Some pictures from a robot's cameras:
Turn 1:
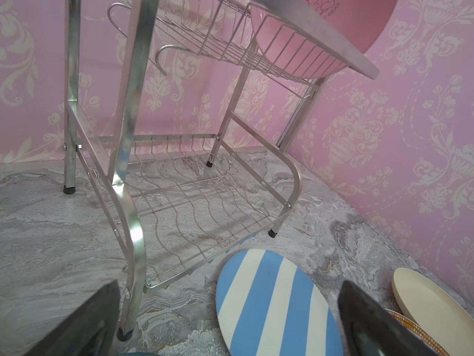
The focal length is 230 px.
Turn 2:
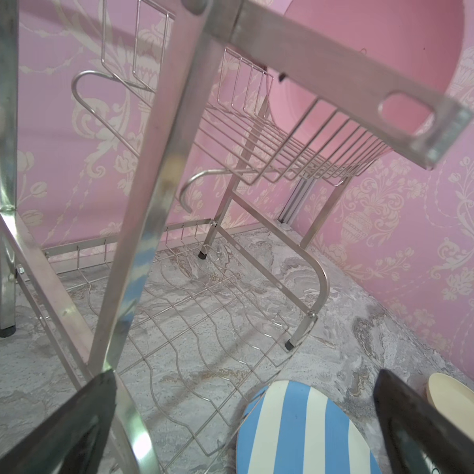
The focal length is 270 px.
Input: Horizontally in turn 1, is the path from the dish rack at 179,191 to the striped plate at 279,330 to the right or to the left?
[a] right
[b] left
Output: [a]
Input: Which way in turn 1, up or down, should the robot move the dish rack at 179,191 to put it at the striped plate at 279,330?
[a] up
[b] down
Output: [b]
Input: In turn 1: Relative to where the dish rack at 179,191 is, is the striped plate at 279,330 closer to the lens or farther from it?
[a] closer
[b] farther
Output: [a]
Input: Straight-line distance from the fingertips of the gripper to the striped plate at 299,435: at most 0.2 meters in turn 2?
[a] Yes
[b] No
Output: [b]
